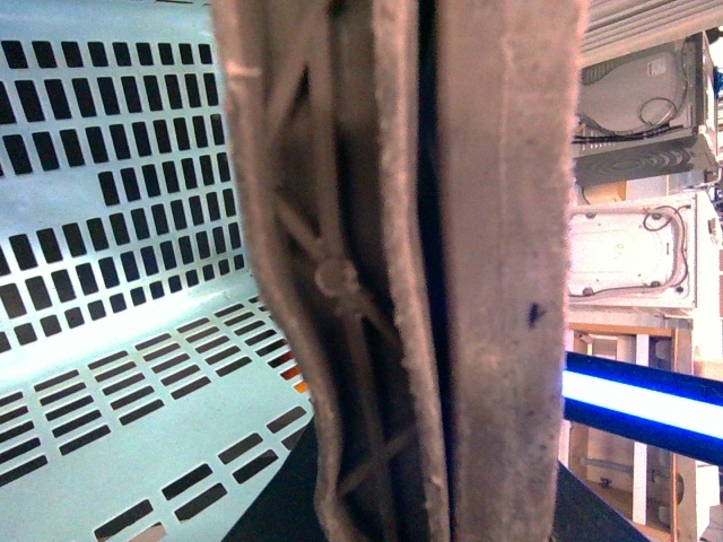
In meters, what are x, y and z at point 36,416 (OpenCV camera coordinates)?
(-0.182, 0.079, 0.250)

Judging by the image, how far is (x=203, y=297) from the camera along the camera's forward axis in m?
0.338

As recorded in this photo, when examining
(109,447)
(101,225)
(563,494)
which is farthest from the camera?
(101,225)

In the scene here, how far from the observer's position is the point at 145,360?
289mm

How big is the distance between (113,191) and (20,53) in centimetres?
8.1

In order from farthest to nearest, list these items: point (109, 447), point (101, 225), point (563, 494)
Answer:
point (101, 225), point (109, 447), point (563, 494)

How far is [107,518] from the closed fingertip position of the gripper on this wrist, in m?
0.178

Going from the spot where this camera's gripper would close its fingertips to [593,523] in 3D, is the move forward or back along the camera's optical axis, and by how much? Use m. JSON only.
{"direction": "back", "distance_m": 0.044}

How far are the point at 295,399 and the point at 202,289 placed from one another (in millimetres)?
131

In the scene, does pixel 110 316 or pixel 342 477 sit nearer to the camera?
pixel 342 477

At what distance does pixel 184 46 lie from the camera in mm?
276

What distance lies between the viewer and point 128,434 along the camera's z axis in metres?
0.239

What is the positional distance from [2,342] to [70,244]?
0.227 feet

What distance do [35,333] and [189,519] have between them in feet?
0.532

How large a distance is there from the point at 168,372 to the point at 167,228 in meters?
0.098

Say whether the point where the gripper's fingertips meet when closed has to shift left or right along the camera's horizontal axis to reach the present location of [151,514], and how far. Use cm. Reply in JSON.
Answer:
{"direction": "left", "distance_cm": 10.3}

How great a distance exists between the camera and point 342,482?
0.062 m

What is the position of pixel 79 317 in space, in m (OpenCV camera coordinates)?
(-0.181, 0.027, 0.287)

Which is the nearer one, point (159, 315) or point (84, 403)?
point (84, 403)

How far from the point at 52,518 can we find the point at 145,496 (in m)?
0.038

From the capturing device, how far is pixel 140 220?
0.295m

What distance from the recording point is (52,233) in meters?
0.264

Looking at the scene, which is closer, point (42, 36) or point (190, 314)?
point (42, 36)

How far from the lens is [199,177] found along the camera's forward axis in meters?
0.314

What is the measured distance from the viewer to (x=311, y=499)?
6.0cm

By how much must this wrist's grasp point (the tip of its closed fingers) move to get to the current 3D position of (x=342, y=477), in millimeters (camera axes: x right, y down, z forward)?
(-11, 7, -39)

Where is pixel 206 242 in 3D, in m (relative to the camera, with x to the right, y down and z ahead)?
(-0.114, -0.025, 0.332)
